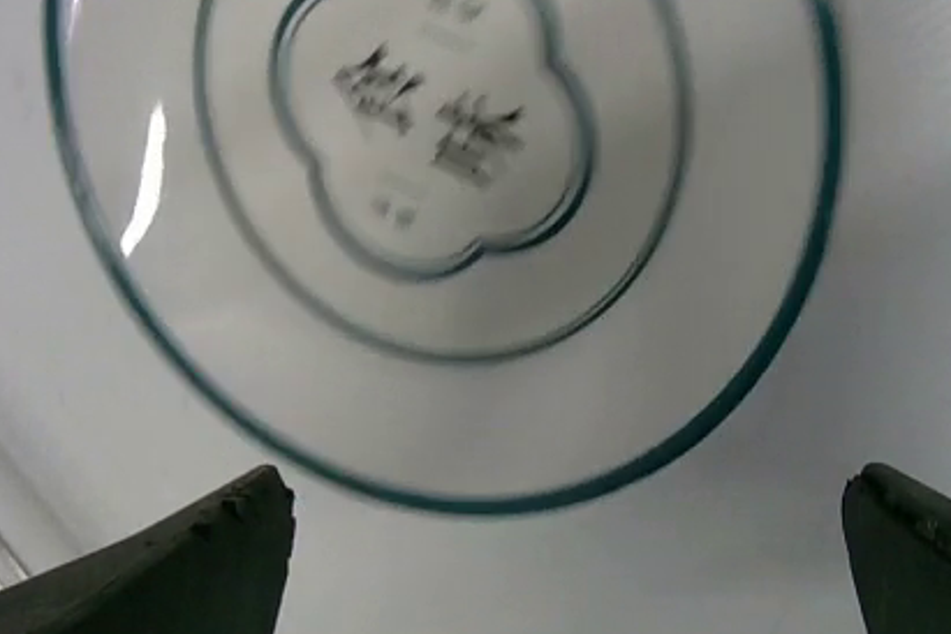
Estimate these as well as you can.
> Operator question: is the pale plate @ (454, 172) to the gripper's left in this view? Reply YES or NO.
YES.
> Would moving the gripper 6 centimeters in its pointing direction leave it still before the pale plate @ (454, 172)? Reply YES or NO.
YES.
